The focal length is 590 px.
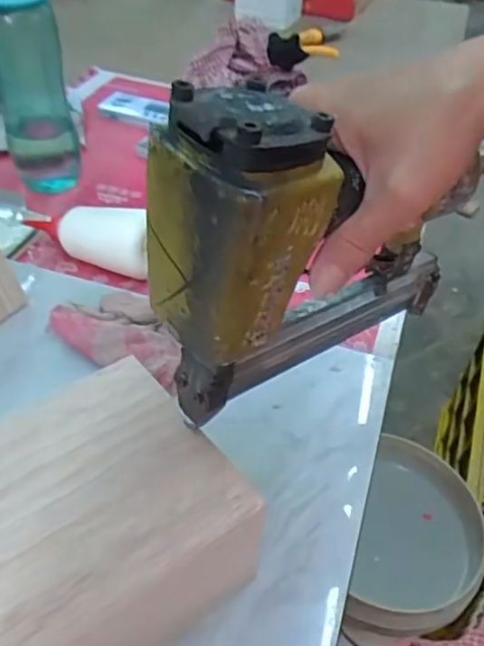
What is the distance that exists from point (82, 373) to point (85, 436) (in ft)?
0.580

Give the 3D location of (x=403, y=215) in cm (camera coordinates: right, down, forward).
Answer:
(7.1, -4.7, 26.1)

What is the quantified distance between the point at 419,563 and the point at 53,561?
0.592 meters

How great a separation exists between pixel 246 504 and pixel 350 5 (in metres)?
1.311

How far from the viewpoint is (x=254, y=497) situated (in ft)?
0.953

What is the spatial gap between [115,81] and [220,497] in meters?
0.834

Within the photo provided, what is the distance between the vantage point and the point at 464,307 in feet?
5.719

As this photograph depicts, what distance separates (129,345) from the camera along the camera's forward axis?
45.3 cm

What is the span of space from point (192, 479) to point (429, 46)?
1.326m

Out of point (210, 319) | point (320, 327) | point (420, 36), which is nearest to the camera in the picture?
point (210, 319)

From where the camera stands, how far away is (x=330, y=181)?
22.3 centimetres

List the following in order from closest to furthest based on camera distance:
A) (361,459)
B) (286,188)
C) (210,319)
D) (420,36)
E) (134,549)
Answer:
1. (286,188)
2. (210,319)
3. (134,549)
4. (361,459)
5. (420,36)

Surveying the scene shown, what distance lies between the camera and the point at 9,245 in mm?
618

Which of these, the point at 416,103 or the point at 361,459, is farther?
the point at 361,459

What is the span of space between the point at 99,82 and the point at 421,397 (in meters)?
0.976

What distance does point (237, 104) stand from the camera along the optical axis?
0.212 m

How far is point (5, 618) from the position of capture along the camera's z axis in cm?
24.0

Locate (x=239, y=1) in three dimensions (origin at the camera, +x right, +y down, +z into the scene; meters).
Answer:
(-0.004, -0.658, 1.249)

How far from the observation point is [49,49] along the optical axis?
2.107 ft

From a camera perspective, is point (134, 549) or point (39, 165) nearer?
point (134, 549)

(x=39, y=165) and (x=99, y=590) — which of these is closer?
(x=99, y=590)

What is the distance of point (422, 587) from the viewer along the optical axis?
2.243ft

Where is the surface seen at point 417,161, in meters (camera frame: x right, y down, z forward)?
(0.075, -0.068, 0.252)
